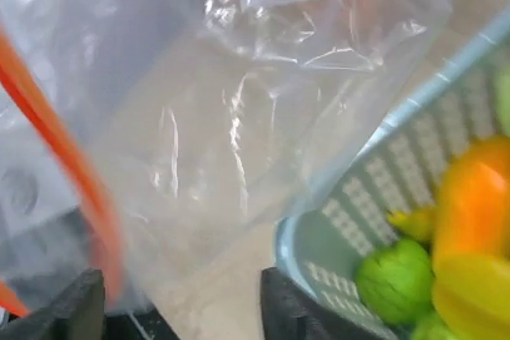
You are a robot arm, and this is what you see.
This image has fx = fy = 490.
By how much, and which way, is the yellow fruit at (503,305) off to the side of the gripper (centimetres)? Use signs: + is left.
-20.2
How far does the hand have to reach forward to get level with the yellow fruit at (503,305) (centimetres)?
7.0
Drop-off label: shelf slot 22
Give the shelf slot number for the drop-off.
Slot 22.
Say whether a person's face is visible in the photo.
No, there is no face visible in the photo.
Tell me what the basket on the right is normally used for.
It is normally used for holding or carrying things such as produce.
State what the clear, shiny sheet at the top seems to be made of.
It seems to be made of thin, see-through plastic.
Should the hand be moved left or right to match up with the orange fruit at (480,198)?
right
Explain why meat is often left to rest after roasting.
Resting lets the juices settle back through the meat so it stays moist when cut.
